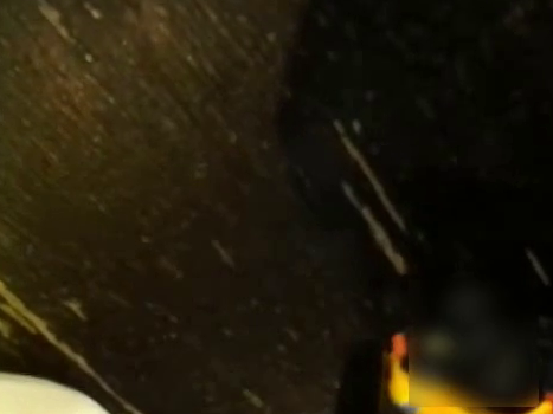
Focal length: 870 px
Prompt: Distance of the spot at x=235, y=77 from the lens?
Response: Seen from the camera, the spot at x=235, y=77 lies at a depth of 14.5 cm.

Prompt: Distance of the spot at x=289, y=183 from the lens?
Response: Seen from the camera, the spot at x=289, y=183 lies at a depth of 15.5 cm.

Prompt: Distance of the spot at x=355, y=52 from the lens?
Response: Seen from the camera, the spot at x=355, y=52 lies at a depth of 13.9 cm.

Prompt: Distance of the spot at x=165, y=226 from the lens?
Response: Seen from the camera, the spot at x=165, y=226 lies at a depth of 16.3 cm.

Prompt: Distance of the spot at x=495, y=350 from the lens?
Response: Seen from the camera, the spot at x=495, y=350 lies at a depth of 13.8 cm.

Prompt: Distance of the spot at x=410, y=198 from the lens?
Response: Seen from the camera, the spot at x=410, y=198 lies at a depth of 15.4 cm.

